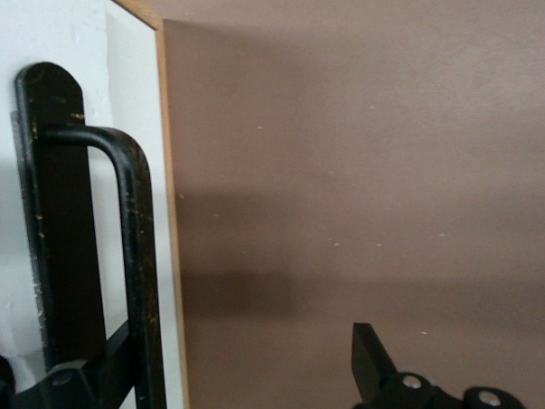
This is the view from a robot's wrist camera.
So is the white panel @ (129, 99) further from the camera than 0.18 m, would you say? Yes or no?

yes

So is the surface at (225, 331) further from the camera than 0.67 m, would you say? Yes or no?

no

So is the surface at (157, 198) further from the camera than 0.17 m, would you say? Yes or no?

yes

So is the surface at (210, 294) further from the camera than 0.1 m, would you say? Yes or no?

yes

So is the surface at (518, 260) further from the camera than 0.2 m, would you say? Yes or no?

yes

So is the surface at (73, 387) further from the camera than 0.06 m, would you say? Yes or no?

yes

